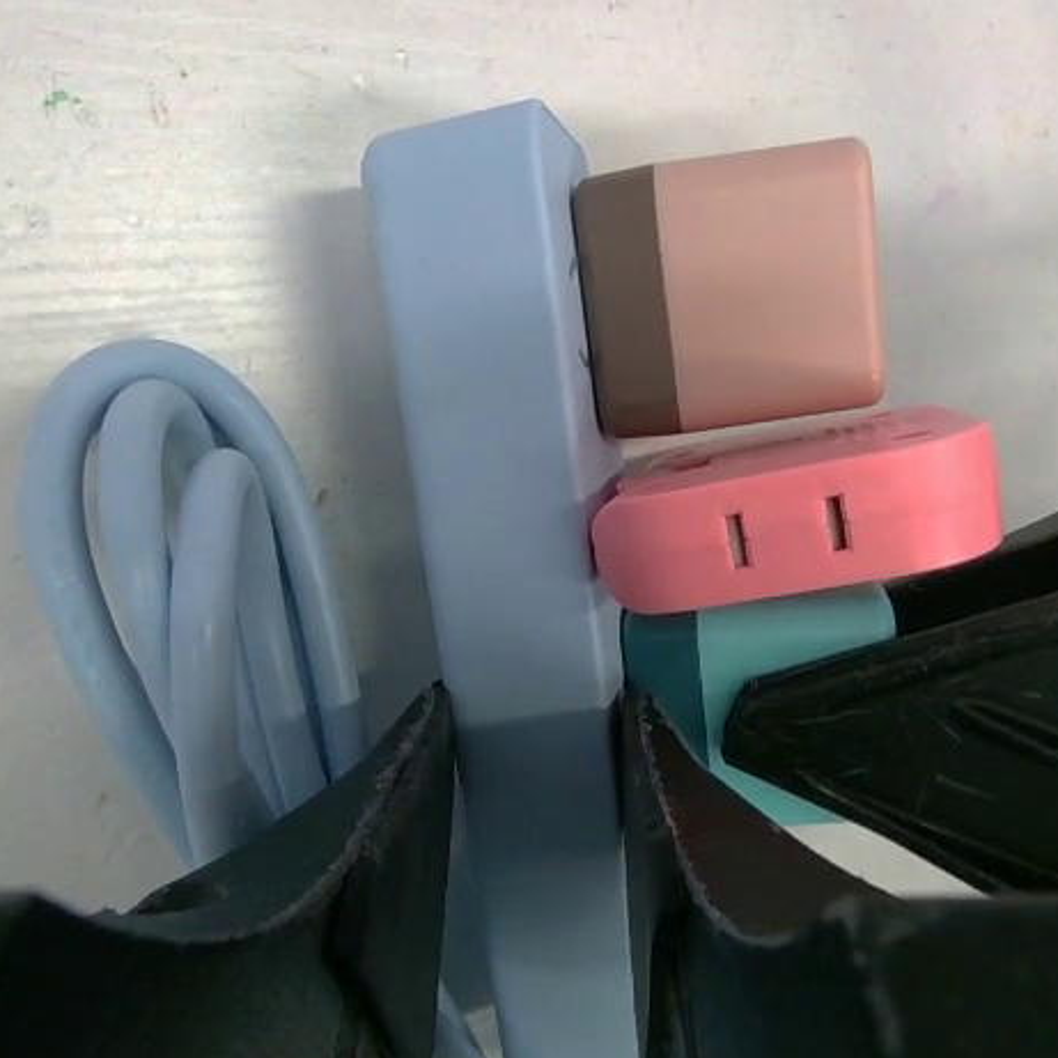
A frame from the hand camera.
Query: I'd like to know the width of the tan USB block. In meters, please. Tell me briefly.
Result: Around 0.04 metres, I'd say.
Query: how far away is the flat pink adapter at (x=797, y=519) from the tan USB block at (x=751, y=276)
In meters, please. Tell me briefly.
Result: 0.04 metres
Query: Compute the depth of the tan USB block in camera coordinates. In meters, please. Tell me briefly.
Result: The camera is 0.14 metres from the tan USB block.
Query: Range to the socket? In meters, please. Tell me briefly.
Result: The camera is 0.13 metres from the socket.
